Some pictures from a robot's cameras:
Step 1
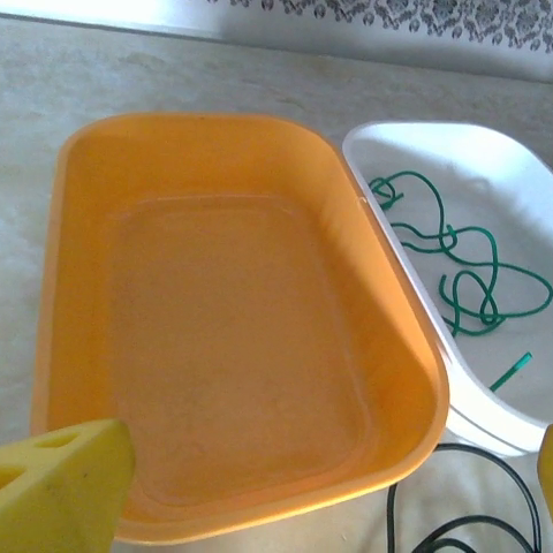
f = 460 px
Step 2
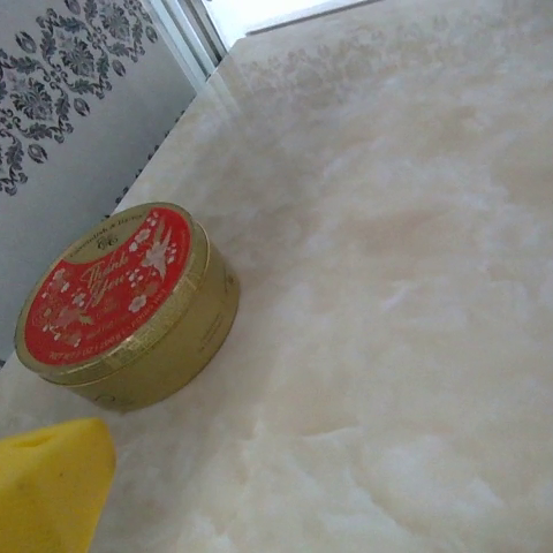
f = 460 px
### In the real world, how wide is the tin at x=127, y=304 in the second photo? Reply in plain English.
Side to side, the width of the tin at x=127, y=304 in the second photo is about 8.6 centimeters.

